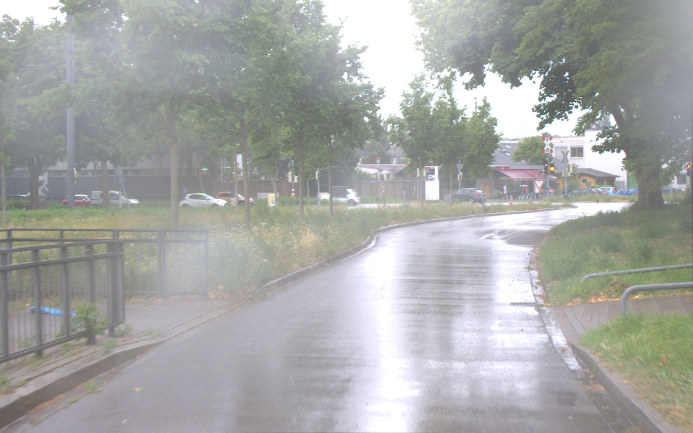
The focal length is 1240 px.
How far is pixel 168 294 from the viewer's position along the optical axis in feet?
54.0

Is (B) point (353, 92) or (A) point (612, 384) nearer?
(A) point (612, 384)

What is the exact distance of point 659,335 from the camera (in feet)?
37.1

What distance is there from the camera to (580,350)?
1223 cm

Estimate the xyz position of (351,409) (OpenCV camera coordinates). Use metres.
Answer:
(0.05, 1.40, 8.81)

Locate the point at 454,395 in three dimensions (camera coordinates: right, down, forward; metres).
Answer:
(0.84, 1.38, 9.37)

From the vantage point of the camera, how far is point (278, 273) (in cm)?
1763

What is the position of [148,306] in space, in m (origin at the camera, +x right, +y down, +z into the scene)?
(-2.47, 1.19, 15.61)

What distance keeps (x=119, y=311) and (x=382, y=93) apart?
28.3 meters

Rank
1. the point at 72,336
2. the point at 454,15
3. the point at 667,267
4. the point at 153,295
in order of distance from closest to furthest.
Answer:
1. the point at 72,336
2. the point at 153,295
3. the point at 667,267
4. the point at 454,15

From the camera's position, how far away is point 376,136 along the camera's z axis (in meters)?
34.1

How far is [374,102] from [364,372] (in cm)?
2981

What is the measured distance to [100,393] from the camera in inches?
367

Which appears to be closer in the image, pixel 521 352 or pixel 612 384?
pixel 612 384

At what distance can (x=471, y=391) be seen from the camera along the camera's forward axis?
31.4ft

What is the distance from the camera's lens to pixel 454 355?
1180cm

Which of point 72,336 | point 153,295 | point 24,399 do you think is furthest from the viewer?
point 153,295

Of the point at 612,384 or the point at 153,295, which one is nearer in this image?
the point at 612,384

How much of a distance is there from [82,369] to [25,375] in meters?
0.61

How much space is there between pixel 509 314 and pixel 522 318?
2.08 feet

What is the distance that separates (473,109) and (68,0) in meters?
46.5

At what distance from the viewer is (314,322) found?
1455 cm

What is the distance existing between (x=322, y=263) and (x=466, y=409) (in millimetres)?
14303
